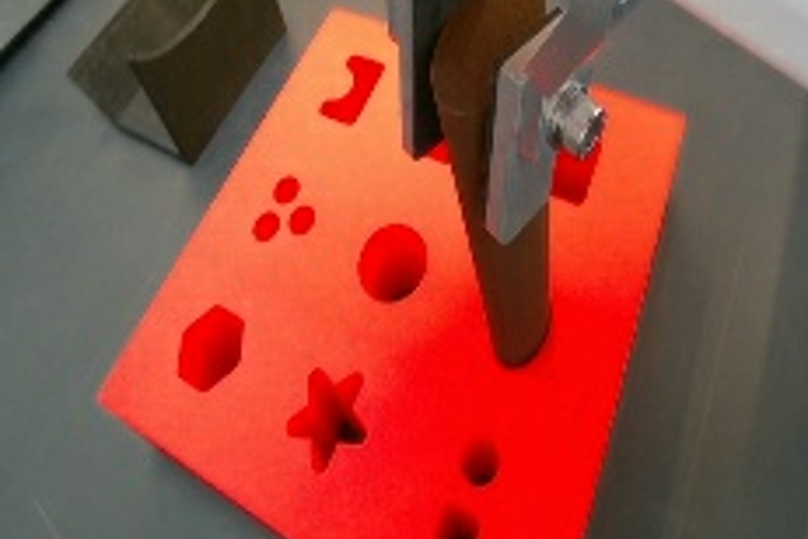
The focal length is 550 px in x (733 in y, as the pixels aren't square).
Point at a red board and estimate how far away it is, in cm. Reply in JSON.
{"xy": [320, 351], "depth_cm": 26.2}
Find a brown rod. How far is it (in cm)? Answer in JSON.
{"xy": [505, 8], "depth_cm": 13.2}
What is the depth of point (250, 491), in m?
0.237
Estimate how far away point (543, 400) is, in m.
0.239
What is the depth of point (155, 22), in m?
0.436
